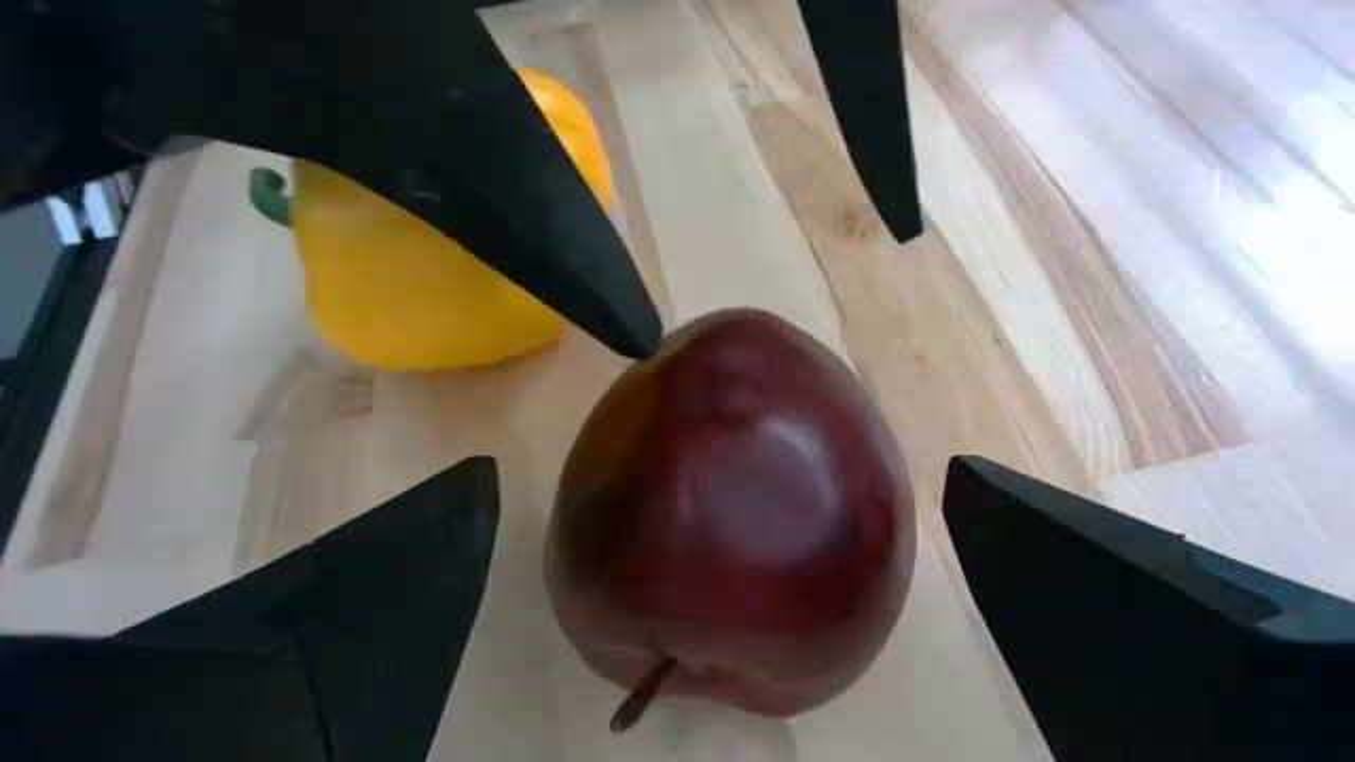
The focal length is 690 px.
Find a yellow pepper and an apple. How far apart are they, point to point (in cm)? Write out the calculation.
Yellow pepper: at (424, 252), depth ≈ 15.1 cm
Apple: at (729, 509), depth ≈ 10.0 cm
Offset across the image ≈ 7.8 cm
Depth offset = 15.1 − 10.0 = 5.1 cm
Distance = √(offset across the image² + depth offset²) = √(7.8² + 5.1²) = 9.3 cm
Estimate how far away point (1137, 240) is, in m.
0.20
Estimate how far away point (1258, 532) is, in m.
0.15
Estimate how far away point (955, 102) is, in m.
0.25
